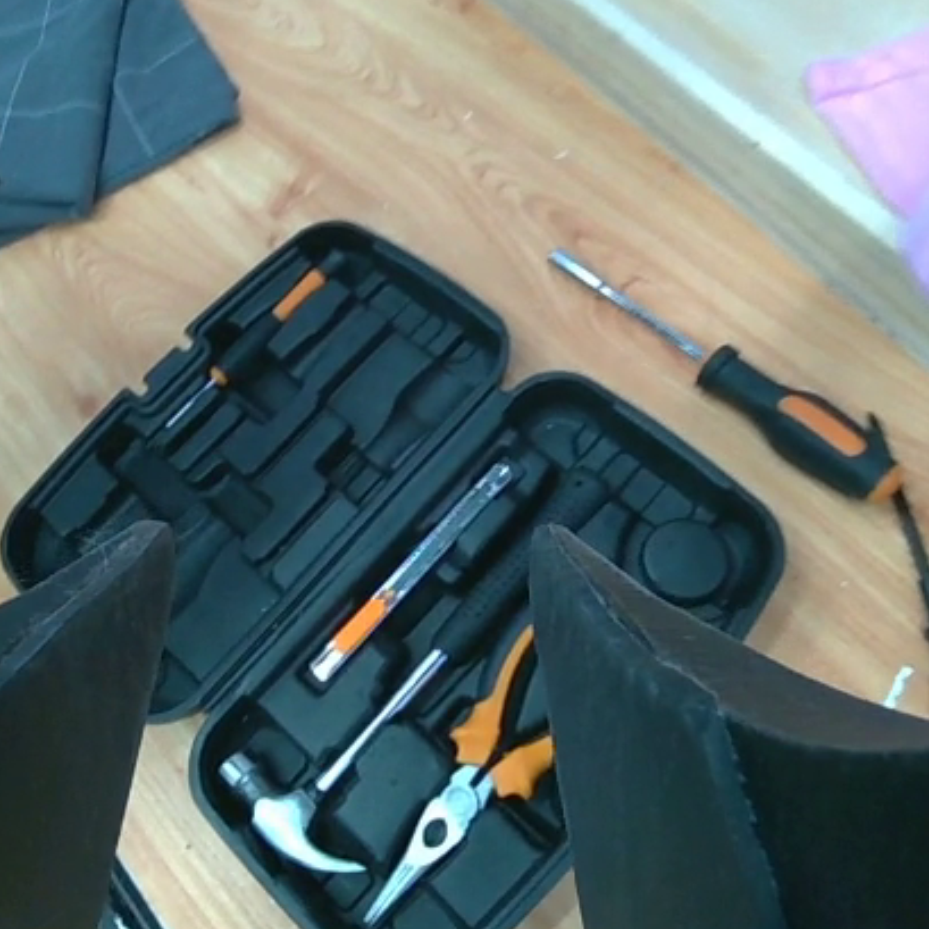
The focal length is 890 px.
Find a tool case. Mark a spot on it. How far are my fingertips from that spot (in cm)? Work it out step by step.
Where the fingertips would meet: at (348, 546), depth ≈ 14.9 cm
Tool case: at (305, 475), depth ≈ 42.3 cm
Ahead = object depth − fingertip depth = 42.3 − 14.9 = 27.4 cm
Right of the fingertips ≈ -3.2 cm
Down from the fingertips ≈ 0.2 cm
Total distance = √(ahead² + right² + down²) = √(27.4² + (-3.2)² + 0.2²) = 27.6 cm
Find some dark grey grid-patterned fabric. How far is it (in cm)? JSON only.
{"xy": [82, 62], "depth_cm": 57.2}
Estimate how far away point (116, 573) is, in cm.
11.9
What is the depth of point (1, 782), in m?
0.084
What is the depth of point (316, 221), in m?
0.516
